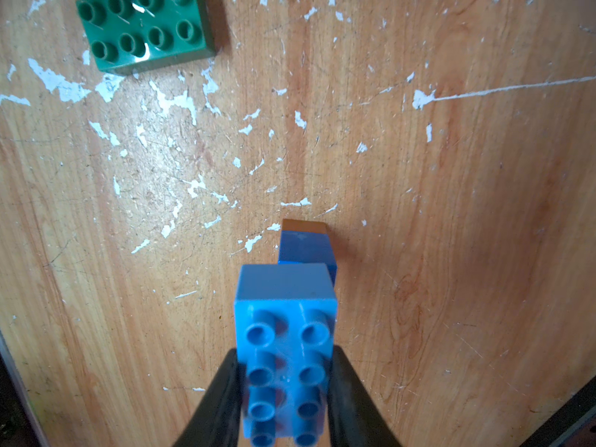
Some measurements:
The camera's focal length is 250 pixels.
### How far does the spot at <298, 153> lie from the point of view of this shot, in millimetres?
168 mm

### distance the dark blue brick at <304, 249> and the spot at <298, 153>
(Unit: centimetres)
6.2 cm

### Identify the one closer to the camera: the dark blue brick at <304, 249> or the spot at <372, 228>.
the dark blue brick at <304, 249>

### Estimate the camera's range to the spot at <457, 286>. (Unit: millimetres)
206 mm

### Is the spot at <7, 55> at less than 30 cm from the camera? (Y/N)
Y

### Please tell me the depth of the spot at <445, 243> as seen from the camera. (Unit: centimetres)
19.3 cm

